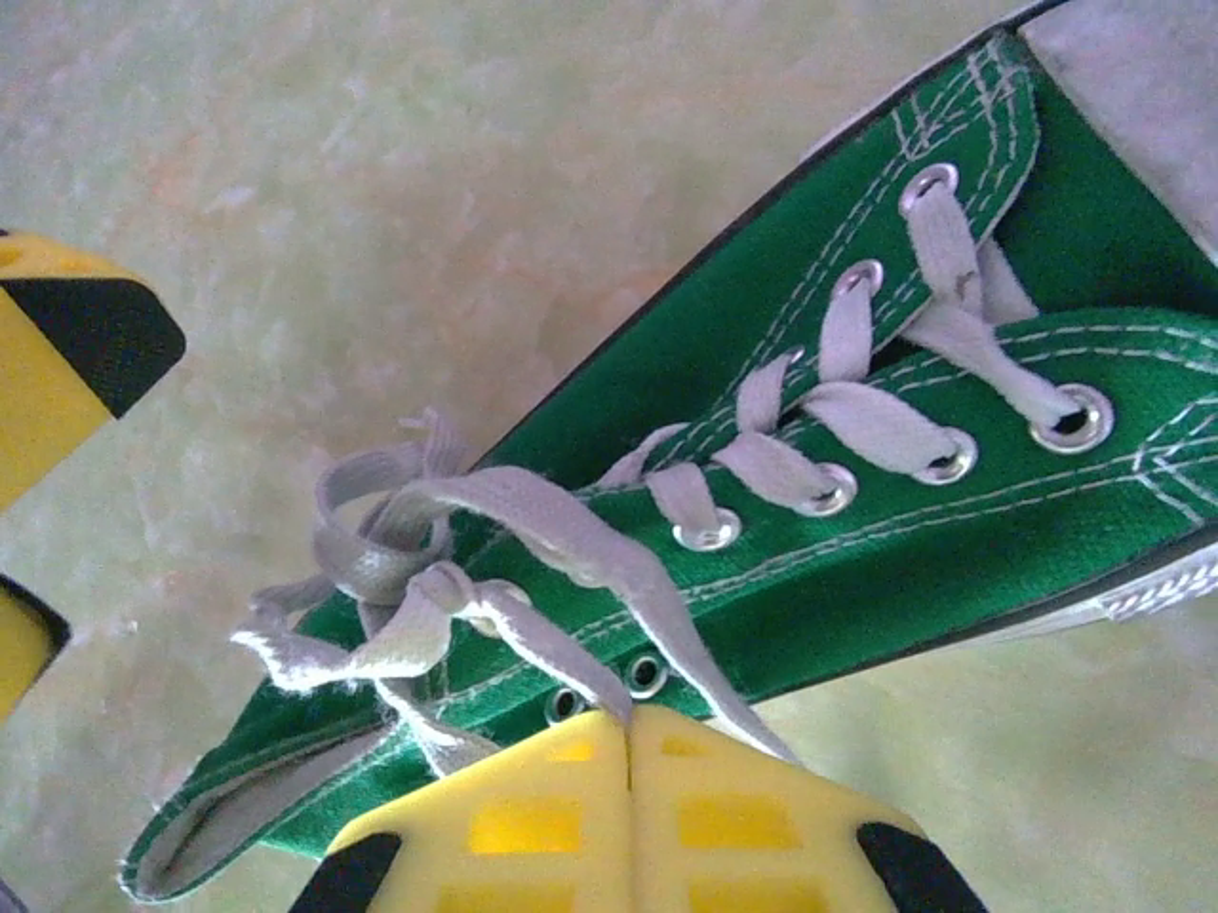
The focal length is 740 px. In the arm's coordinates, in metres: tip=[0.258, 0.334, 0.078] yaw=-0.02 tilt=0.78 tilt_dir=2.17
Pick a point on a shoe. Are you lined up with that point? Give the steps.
Shoe: at (906, 423)
Going straight down, the gripper lands at: (734, 706)
Error right in the image ≈ 0.033 m
Error up in the image ≈ 0.041 m
Image right, in the arm's axes = (cos(yaw), sin(yaw)) = (cos(-0.02), sin(-0.02)) = (1.000, -0.020)
Image up, in the arm's axes = (-sin(yaw), cos(yaw)) = (0.020, 1.000)
Move = error right × image right + error up × image up = 0.033 × (1.000, -0.020) + 0.041 × (0.020, 1.000) = (0.034, 0.040) m
New position = tip + move = (0.258, 0.334) + (0.034, 0.040) = (0.292, 0.374) m
Length of the move = √(0.034² + 0.040²) = 0.052 m
Lined up (within 0.02 m)? 0.052 ≥ 0.02, so no
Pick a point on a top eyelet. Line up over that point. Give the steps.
Top eyelet: at (944, 172)
Going straight down, the gripper lands at: (734, 706)
Error right in the image ≈ 0.041 m
Error up in the image ≈ 0.079 m
Image right, in the arm's axes = (cos(yaw), sin(yaw)) = (cos(-0.02), sin(-0.02)) = (1.000, -0.020)
Image up, in the arm's axes = (-sin(yaw), cos(yaw)) = (0.020, 1.000)
Move = error right × image right + error up × image up = 0.041 × (1.000, -0.020) + 0.079 × (0.020, 1.000) = (0.043, 0.078) m
New position = tip + move = (0.258, 0.334) + (0.043, 0.078) = (0.301, 0.412) m
Length of the move = √(0.043² + 0.078²) = 0.089 m
Lined up before the move (within 0.02 m)? 0.089 ≥ 0.02, so no
